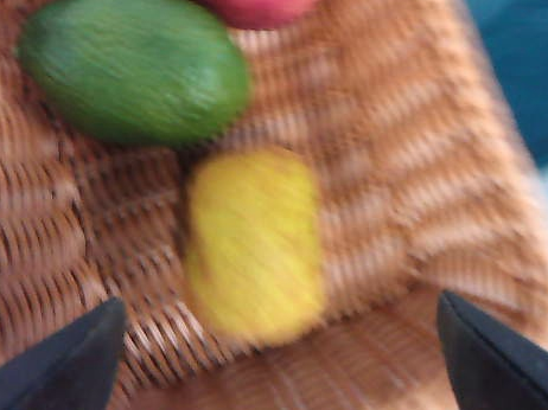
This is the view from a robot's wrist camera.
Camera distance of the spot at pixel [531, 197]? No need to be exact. 192 millimeters.
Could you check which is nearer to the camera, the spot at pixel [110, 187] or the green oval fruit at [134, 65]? The green oval fruit at [134, 65].
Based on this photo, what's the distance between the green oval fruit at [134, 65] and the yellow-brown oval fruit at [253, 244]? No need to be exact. 74 millimeters.
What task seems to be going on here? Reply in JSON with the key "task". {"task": "reaching into a woven basket, probably to pick up an item"}
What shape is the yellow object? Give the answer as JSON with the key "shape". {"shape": "rounded oblong"}
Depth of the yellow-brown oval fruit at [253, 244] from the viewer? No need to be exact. 185 millimeters.
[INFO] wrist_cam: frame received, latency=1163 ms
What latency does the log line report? The log line reports a latency of 1163 ms.
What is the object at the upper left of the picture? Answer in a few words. A green oval fruit
